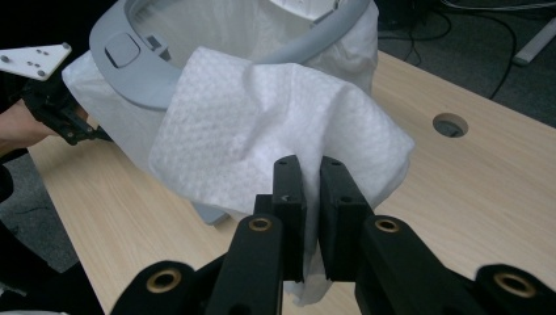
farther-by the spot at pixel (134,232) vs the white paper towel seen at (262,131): 0.272 metres
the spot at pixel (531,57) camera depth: 1.326 metres
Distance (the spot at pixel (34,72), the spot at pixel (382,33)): 1.636 metres
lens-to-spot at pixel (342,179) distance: 0.085 metres
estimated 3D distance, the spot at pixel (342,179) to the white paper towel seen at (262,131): 0.048 metres
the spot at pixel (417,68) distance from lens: 0.501 metres
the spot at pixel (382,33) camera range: 1.583 metres
